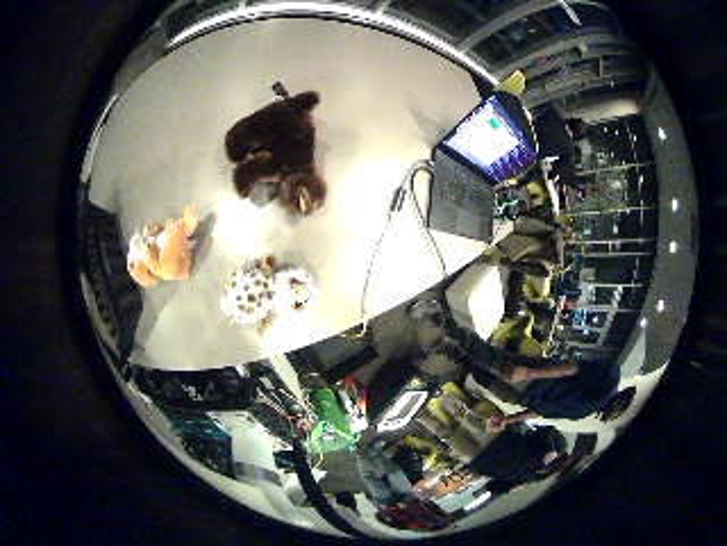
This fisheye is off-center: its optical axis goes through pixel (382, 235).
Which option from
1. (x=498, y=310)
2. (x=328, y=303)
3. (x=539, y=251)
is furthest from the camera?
(x=498, y=310)

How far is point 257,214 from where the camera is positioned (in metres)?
0.266

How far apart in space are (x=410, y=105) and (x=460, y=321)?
157.7 cm

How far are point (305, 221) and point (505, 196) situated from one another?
0.762 m

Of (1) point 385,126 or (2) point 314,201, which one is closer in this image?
(2) point 314,201

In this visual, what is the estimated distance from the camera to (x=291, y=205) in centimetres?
25.4

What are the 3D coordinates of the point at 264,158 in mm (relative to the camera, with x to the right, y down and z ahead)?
(-174, -100, 201)

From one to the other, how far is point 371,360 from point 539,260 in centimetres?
146.5

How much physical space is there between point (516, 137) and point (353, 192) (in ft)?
1.690

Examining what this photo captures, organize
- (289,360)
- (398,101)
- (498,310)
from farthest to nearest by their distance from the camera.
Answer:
(498,310) > (289,360) > (398,101)

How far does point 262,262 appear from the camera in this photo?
24.8 centimetres

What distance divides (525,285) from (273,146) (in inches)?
134.31

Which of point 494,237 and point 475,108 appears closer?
point 475,108

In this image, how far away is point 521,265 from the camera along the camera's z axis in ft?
4.725

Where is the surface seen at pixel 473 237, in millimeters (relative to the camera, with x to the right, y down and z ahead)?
(301, 33, 545)

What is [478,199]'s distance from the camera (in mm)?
569

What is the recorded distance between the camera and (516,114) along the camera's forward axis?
1.251 meters

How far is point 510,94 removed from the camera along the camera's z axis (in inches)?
51.98

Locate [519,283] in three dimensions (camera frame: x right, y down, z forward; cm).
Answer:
(182.6, 75.6, 189.3)

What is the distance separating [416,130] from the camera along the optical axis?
18.23 inches

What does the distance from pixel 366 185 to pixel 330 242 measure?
0.491ft

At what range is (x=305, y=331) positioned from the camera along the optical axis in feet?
0.962

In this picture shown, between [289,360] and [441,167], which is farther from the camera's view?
[289,360]
